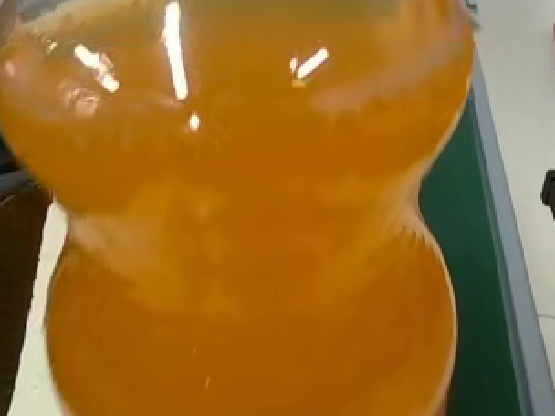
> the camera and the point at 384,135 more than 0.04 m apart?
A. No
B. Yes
B. Yes
